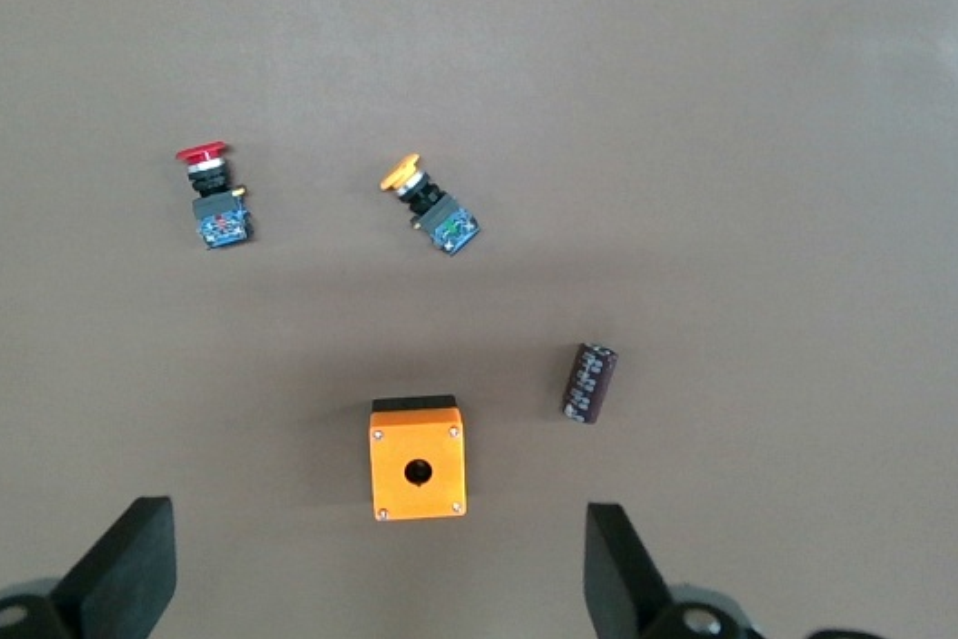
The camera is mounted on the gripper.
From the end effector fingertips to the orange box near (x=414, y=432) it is thirty-eight centimetres.
